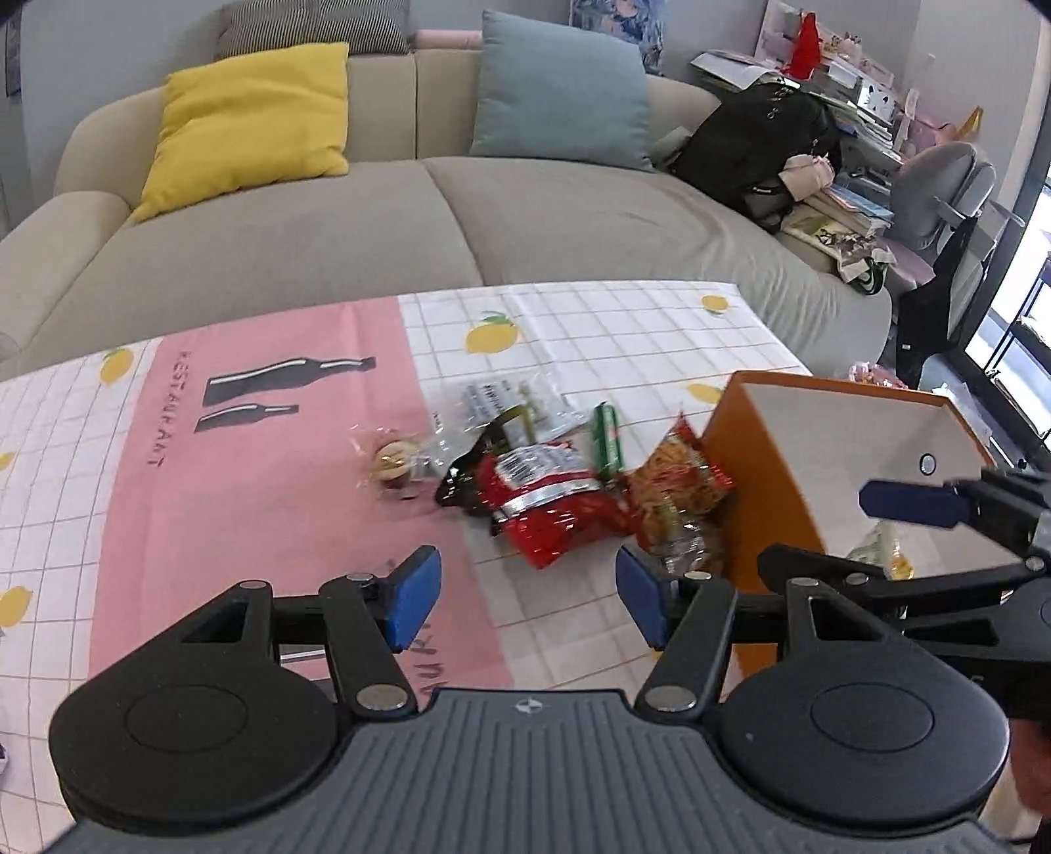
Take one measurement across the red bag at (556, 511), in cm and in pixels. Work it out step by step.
Real size ≈ 7.3 cm
Opposite edges: (531, 446), (571, 549)
Size in the image = √((571 − 531)² + (549 − 446)²) = 110 px
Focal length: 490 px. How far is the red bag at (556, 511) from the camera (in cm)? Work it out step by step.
Depth = focal length × real size ÷ size in the image = 490 × 7.3 ÷ 110 = 32.5 cm
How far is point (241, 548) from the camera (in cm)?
29.8
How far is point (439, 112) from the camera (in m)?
0.98
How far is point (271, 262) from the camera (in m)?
0.57
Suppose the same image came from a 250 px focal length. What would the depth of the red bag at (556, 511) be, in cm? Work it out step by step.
Depth = focal length × real size ÷ size in the image = 250 × 7.3 ÷ 110 = 16.6 cm
